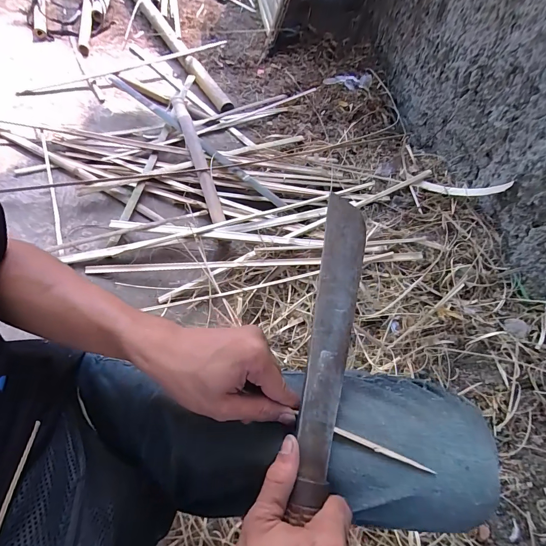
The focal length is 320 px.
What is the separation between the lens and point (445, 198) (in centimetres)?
101.5

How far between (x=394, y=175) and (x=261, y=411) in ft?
3.296

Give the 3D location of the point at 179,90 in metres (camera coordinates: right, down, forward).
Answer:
(-0.405, -0.785, 1.398)

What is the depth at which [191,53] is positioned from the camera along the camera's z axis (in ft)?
4.855

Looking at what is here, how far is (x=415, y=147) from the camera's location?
1.294 m

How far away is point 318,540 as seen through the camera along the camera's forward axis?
0.686 feet

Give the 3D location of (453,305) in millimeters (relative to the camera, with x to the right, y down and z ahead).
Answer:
(480, 87, 864)

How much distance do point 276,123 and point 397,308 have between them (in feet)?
2.901

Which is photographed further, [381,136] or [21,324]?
[381,136]

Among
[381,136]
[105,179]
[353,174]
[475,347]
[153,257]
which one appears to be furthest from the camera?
[381,136]

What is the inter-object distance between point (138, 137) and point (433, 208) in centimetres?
102.2

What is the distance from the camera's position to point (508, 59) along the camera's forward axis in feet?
2.855

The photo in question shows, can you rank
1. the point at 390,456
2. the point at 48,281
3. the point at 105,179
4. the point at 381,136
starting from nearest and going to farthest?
the point at 390,456 → the point at 48,281 → the point at 105,179 → the point at 381,136

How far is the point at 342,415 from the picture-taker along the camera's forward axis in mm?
286

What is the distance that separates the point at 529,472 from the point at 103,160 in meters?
1.401

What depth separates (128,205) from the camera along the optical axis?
38.74 inches

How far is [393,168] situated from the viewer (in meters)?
1.084

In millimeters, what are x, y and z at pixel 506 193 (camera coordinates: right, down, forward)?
(653, -221, 906)

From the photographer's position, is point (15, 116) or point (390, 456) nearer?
point (390, 456)

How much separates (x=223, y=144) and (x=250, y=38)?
2.481 ft

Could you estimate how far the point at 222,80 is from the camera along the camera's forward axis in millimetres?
1473

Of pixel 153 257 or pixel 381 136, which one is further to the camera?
pixel 381 136

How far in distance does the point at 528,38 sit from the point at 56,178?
4.530 ft
